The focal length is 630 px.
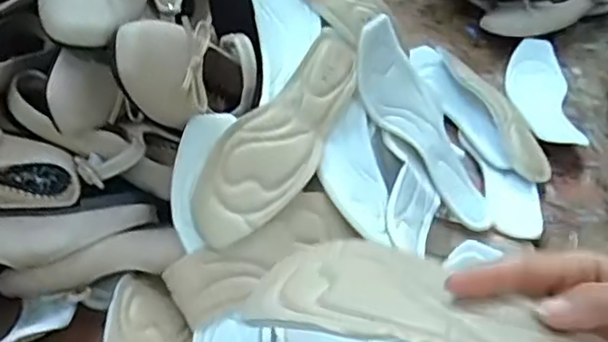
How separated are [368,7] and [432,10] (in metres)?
0.346

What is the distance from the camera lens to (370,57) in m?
0.575

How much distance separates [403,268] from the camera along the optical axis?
32.2 cm

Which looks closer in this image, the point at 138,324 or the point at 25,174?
the point at 138,324

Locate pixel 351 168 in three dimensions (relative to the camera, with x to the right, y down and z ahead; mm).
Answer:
(40, -2, 544)

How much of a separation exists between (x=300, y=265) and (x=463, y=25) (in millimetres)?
650

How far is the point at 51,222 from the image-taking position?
512 millimetres

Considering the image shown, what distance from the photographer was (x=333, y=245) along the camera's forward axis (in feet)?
1.142

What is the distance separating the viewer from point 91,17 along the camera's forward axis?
0.458 metres

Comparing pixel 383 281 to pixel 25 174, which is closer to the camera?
pixel 383 281

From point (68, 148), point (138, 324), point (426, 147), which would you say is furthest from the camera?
point (426, 147)

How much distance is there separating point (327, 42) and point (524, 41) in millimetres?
391

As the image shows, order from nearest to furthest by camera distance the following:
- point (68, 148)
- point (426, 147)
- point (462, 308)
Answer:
point (462, 308) < point (68, 148) < point (426, 147)

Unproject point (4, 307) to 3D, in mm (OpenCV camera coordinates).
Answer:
(-254, 115, 526)

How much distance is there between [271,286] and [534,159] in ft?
1.449

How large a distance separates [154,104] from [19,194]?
0.535ft

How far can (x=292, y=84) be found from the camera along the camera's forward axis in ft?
1.780

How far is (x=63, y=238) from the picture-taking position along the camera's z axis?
507 millimetres

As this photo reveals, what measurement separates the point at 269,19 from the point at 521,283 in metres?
0.362

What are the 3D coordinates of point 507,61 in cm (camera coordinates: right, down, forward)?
(27.1, -14.7, 84.8)

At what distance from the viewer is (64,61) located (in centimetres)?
48.4

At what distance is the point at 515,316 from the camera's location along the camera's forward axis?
0.293 meters

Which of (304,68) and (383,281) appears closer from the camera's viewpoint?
(383,281)
